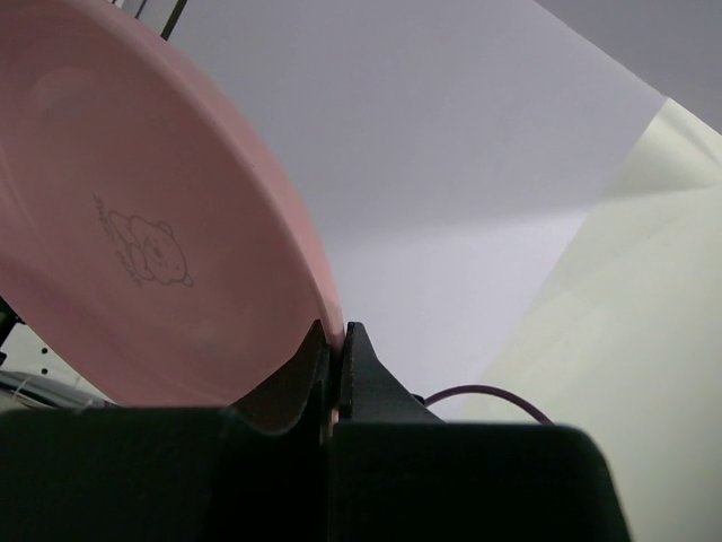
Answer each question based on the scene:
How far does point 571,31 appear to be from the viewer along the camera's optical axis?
0.779 metres

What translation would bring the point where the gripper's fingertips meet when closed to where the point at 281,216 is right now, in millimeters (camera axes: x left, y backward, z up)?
(14, 36, 32)

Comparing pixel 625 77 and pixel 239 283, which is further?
pixel 625 77

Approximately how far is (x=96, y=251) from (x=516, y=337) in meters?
0.947

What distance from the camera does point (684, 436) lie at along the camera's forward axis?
115.8 centimetres

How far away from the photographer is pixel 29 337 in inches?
18.00

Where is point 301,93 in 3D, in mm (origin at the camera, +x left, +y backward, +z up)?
(97, -737, 302)

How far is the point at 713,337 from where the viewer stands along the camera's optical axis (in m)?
1.099

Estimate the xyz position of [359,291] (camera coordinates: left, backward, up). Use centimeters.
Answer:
(0.0, -84.5, -3.4)

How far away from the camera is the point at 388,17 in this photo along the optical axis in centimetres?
72.9

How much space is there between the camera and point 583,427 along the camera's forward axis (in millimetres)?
1090

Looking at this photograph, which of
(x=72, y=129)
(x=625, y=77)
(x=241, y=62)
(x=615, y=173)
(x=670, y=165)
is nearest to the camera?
(x=72, y=129)

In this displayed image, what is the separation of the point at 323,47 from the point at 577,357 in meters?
0.869

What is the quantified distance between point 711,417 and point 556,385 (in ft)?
1.607

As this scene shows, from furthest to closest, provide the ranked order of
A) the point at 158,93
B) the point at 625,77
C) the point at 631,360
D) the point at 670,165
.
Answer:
1. the point at 631,360
2. the point at 670,165
3. the point at 625,77
4. the point at 158,93

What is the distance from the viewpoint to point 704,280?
105.6 cm

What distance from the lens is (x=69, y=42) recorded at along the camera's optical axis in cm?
12.5

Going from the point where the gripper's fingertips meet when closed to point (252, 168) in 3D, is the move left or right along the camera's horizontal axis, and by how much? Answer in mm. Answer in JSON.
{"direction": "left", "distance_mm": 21}

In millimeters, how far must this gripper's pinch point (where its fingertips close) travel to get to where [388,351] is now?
759

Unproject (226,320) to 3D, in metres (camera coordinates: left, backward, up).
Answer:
(0.053, -0.174, -0.018)

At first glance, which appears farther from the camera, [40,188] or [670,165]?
[670,165]

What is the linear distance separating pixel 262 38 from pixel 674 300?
107.6cm

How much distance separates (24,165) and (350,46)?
2.181 feet

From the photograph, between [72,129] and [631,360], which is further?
[631,360]

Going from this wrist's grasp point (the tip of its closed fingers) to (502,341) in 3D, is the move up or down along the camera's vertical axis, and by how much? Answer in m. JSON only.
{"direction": "down", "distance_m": 0.127}

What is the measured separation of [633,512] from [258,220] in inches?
57.59

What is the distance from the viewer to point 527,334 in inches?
39.42
